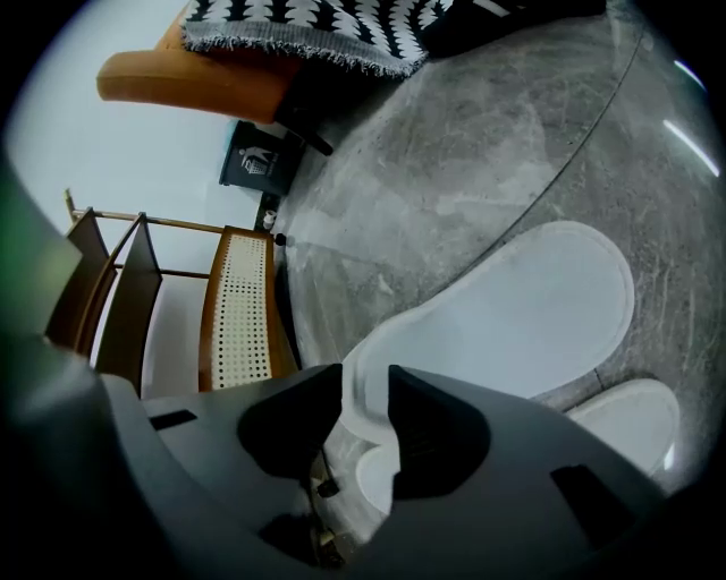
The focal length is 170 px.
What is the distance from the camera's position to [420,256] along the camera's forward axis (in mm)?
147

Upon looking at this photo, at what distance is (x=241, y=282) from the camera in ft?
1.148

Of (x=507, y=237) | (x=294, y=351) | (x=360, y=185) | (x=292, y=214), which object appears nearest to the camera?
(x=507, y=237)

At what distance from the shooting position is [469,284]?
11.3 cm

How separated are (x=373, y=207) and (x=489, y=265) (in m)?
0.151

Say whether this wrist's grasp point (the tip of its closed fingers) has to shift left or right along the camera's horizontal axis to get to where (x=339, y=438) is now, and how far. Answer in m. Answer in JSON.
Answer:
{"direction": "left", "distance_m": 0.031}

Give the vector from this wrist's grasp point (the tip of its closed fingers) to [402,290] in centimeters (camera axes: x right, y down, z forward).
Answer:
(4.3, -4.9, 5.3)

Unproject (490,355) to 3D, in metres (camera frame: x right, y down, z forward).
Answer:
(0.085, 0.046, 0.095)

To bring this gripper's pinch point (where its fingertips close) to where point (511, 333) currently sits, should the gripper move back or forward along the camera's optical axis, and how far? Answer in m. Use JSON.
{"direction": "back", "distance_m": 0.020}

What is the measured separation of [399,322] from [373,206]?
0.144 meters

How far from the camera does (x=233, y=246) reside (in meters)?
0.390

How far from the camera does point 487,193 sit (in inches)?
4.02

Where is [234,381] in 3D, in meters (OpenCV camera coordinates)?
(-0.223, 0.163, 0.231)

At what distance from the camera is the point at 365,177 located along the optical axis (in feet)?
0.734

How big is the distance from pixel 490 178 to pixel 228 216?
109.6 cm

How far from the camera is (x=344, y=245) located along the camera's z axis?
249 mm

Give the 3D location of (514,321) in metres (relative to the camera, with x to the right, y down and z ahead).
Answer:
(0.095, 0.022, 0.086)

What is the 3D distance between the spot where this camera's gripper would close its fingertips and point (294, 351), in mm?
334

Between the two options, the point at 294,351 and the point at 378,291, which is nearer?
the point at 378,291

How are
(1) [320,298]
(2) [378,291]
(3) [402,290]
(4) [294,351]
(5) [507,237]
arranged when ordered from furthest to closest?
(4) [294,351] > (1) [320,298] > (2) [378,291] > (3) [402,290] > (5) [507,237]

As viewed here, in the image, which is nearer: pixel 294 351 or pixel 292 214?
pixel 294 351

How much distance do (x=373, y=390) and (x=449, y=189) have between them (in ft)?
0.674

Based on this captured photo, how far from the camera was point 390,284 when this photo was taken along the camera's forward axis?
0.564ft

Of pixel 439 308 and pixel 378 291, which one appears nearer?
pixel 439 308

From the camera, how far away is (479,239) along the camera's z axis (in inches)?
4.25

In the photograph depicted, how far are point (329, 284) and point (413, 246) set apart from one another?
160 mm
